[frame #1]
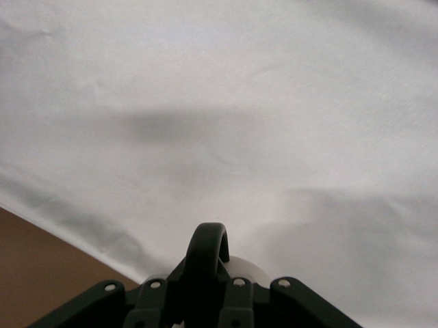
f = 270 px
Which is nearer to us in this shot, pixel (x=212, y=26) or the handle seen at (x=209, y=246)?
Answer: The handle seen at (x=209, y=246).
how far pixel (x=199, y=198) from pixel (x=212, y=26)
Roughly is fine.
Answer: Roughly 157 mm.
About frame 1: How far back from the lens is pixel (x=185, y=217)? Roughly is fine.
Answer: Roughly 270 mm.
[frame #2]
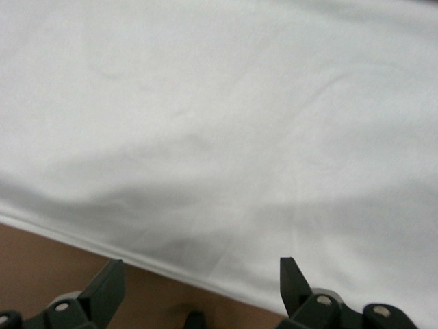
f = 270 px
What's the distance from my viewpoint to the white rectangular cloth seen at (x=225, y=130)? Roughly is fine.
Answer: Roughly 290 mm.
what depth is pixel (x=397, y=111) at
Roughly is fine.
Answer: Roughly 270 mm.
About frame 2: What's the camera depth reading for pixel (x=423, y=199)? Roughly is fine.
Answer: Roughly 272 mm.
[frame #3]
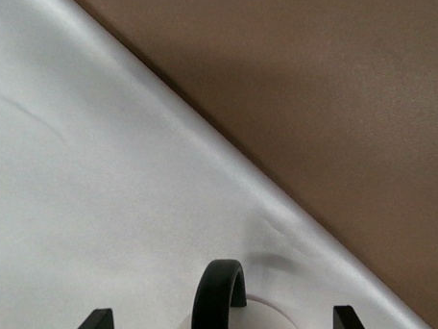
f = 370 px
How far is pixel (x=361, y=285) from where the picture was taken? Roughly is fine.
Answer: Roughly 209 mm.
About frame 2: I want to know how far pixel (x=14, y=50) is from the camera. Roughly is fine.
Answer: Roughly 305 mm.
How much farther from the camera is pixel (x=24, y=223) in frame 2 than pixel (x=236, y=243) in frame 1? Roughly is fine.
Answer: 42 mm.
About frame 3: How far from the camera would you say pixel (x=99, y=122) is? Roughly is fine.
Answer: Roughly 222 mm.
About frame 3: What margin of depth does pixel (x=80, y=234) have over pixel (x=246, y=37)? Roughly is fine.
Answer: Roughly 35 mm.
